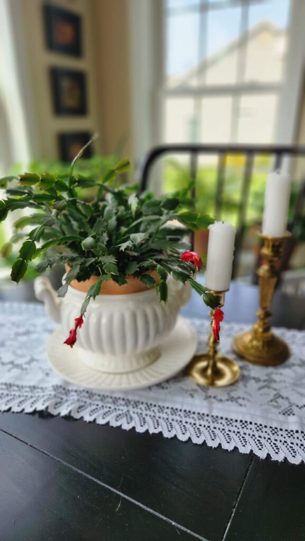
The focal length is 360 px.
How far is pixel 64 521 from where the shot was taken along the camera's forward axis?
411 mm

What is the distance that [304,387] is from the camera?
0.62 meters

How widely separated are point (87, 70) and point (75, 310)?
225 cm

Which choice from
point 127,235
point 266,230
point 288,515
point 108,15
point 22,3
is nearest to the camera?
point 288,515

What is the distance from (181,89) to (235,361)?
6.99ft

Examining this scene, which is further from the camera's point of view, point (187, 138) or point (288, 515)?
point (187, 138)

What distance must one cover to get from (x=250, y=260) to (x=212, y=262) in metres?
1.79

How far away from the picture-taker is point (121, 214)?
59 centimetres

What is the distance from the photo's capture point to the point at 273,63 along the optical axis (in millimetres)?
2088

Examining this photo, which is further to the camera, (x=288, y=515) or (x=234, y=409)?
(x=234, y=409)

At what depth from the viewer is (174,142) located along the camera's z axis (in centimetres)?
249

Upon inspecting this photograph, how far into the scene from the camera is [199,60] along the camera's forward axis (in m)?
2.25

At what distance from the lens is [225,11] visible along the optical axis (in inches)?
83.5

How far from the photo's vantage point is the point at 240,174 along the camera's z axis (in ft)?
7.56

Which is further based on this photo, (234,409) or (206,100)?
(206,100)

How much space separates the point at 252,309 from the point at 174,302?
1.20ft

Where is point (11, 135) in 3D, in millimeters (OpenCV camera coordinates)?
(-792, -758, 2016)

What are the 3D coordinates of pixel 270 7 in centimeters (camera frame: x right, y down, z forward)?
(66, -147, 201)

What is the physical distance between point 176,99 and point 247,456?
7.68 ft

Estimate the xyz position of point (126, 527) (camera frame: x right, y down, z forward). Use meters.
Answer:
(-0.03, 0.29, 0.40)

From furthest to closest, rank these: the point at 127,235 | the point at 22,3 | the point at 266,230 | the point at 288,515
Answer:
1. the point at 22,3
2. the point at 266,230
3. the point at 127,235
4. the point at 288,515

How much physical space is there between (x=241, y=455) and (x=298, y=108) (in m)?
2.11

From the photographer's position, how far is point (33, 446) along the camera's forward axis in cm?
51
